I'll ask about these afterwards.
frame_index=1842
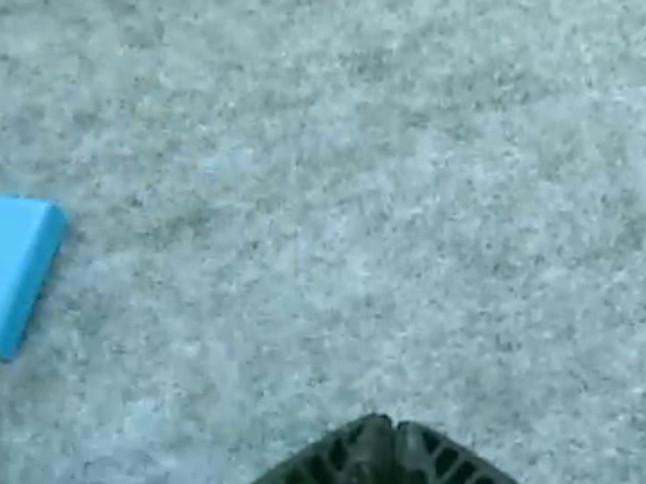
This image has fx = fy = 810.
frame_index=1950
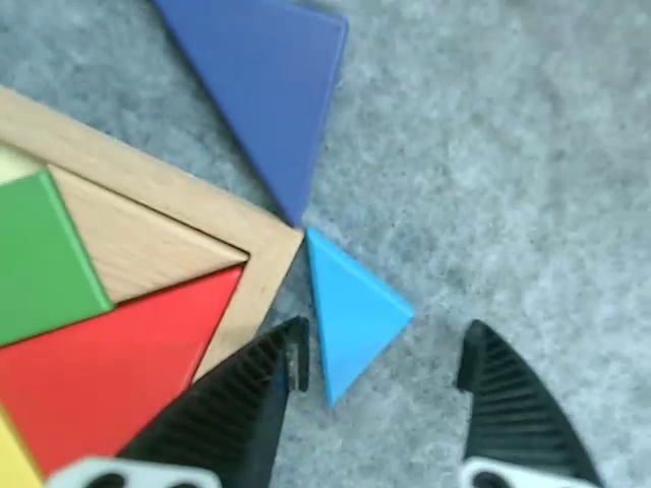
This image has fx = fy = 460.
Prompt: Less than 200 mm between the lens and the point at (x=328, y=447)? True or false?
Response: True

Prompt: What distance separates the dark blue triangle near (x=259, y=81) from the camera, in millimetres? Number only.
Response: 100

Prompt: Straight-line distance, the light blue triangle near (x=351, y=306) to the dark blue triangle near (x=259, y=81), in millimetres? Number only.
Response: 57

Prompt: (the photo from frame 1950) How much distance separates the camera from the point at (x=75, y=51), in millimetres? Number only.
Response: 105

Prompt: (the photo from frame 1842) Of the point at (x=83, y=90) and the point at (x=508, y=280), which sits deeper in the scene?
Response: point at (x=83, y=90)

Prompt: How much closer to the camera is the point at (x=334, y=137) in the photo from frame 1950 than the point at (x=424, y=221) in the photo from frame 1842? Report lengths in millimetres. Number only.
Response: 62

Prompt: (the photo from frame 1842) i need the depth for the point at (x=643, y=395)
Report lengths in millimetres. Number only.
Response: 152

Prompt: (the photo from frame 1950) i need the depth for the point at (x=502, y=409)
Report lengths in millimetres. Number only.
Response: 90

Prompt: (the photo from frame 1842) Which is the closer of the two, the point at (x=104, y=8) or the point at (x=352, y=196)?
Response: point at (x=352, y=196)

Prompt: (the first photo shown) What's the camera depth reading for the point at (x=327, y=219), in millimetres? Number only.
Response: 178

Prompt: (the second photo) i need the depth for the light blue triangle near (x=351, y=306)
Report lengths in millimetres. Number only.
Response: 114

